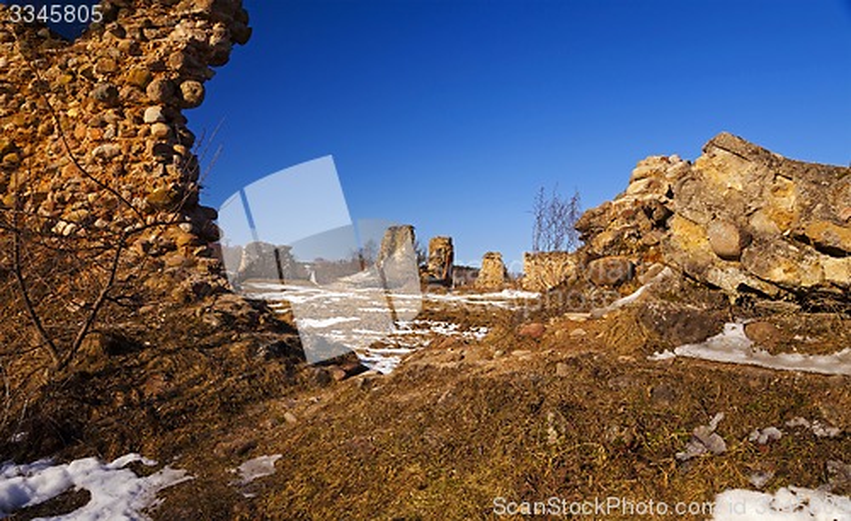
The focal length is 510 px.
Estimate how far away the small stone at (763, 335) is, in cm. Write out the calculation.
Edge pixels: (745, 334), (781, 334)
Actual size: about 25.8 cm
Apparent size = 781 - 745 = 36 px
Distance = focal length * actual size / apparent size = 510 * 25.8 / 36 = 365.5 cm
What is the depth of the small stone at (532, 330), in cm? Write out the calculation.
Edge pixels: (518, 330), (546, 330)
Actual size: about 26.3 cm
Apparent size = 546 - 518 = 28 px
Distance = focal length * actual size / apparent size = 510 * 26.3 / 28 = 479.0 cm
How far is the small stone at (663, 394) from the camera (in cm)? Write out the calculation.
Edge pixels: (648, 393), (678, 393)
Actual size: about 16.8 cm
Apparent size = 678 - 648 = 30 px
Distance = focal length * actual size / apparent size = 510 * 16.8 / 30 = 285.6 cm
